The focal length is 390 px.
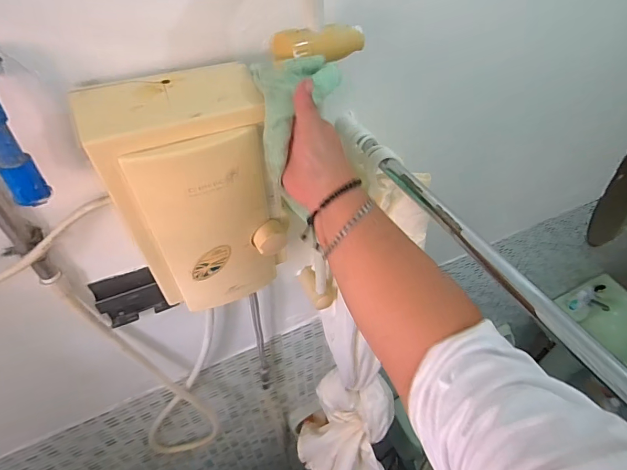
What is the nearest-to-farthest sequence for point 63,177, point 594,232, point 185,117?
point 185,117 → point 63,177 → point 594,232

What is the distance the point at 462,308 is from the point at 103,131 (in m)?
0.339

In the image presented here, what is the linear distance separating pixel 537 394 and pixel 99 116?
405 mm

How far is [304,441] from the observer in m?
1.017

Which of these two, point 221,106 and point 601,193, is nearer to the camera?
point 221,106

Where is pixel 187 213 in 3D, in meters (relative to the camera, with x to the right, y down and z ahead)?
(-0.132, -0.023, 0.435)

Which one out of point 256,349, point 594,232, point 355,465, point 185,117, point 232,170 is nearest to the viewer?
point 185,117

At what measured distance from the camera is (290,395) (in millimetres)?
1072

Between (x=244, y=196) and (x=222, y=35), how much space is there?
0.169m

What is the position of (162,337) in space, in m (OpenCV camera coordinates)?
(-0.249, 0.171, 0.689)

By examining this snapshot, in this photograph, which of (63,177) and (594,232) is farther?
(594,232)

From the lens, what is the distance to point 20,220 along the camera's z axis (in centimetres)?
45.8

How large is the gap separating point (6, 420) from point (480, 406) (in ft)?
2.490

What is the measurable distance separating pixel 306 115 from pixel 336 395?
2.569 ft

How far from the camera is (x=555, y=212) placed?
1150 mm

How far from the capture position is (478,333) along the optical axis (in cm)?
29.9

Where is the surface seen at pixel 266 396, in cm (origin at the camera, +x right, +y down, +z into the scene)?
(-11.2, 39.3, 97.9)

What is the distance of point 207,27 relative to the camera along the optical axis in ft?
1.371

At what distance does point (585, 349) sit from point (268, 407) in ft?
2.769

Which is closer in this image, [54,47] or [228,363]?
[54,47]

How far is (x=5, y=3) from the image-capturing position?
1.168 ft

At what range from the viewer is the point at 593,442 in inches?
7.13

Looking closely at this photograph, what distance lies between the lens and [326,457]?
3.253 feet
